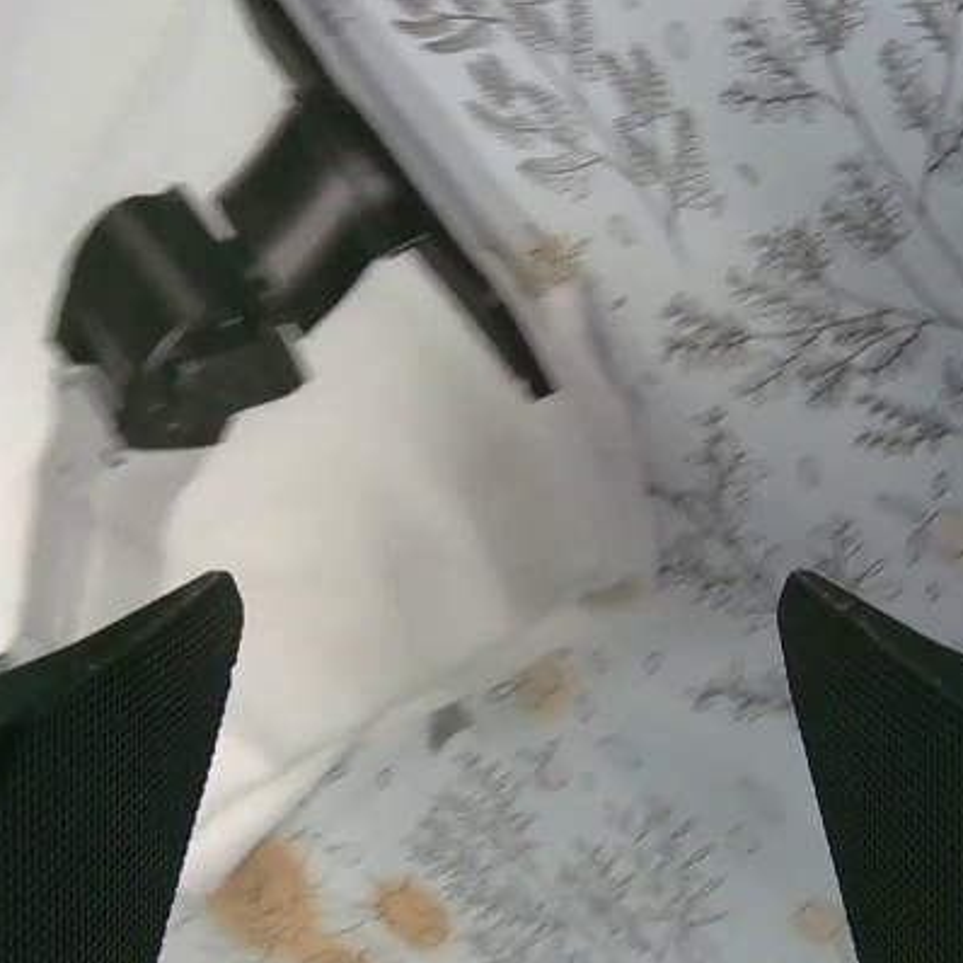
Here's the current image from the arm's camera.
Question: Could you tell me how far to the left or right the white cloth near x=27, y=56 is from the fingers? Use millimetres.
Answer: Left by 116 millimetres.

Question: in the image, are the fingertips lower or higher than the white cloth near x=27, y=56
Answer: Lower.

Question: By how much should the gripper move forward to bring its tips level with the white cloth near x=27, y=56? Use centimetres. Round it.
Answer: 14 centimetres.

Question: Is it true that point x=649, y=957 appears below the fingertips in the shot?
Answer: Yes.

